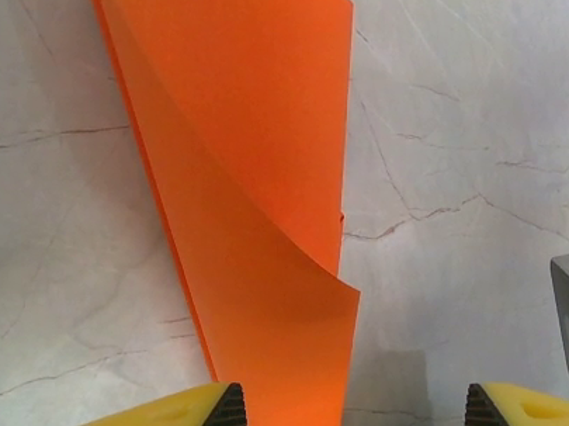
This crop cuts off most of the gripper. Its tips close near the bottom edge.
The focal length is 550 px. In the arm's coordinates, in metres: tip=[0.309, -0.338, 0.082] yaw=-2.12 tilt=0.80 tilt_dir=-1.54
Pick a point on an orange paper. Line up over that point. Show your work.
Orange paper: pixel (228, 54)
Going straight down, the gripper lands at: (209, 340)
Gap right in the image ≈ 0.006 m
Gap up in the image ≈ 0.069 m
Image right, in the arm's axes = (cos(yaw), sin(yaw)) = (cos(-2.12), sin(-2.12)) = (-0.522, -0.853)
Image up, in the arm's axes = (-sin(yaw), cos(yaw)) = (0.853, -0.522)
Move = gap right * image right + gap up * image up = 0.006 * (-0.522, -0.853) + 0.069 * (0.853, -0.522) = (0.056, -0.041) m
New position = tip + move = (0.309, -0.338) + (0.056, -0.041) = (0.365, -0.379) m
Distance to move = sqrt(0.056^2 + (-0.041)^2) = 0.069 m
Lined up before moving (within 0.02 m)? 0.069 >= 0.02, so no
